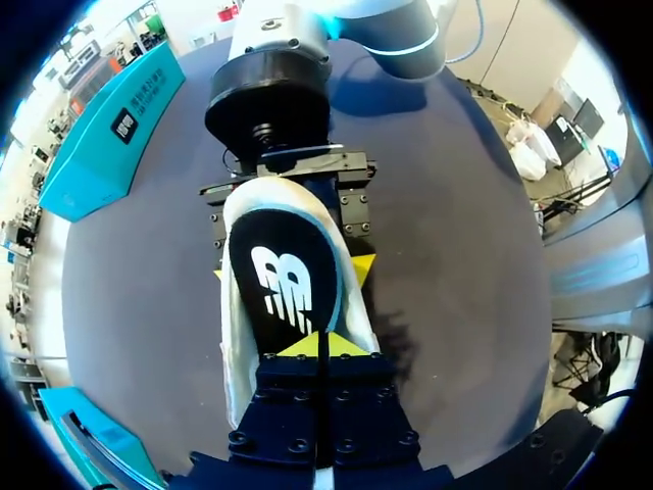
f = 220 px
Operator: Could you estimate how far the spot at pixel <180, 114> is from the camera (mm)? Digits only.
Robot: 280
Operator: In this photo, does the spot at pixel <465, 170> lie less than 100 millimeters from the point the shot was taken from?
Robot: No
Operator: Estimate the real-world distance between the spot at pixel <180, 114> and the spot at pixel <231, 106>. Give it in mm. Digits only.
Robot: 362
Operator: Give me the depth of the spot at pixel <505, 228>. Give it in mm. Digits only.
Robot: 205
Operator: How far off is the spot at pixel <381, 109> from whoever took this picture (mm)? Digits only.
Robot: 256
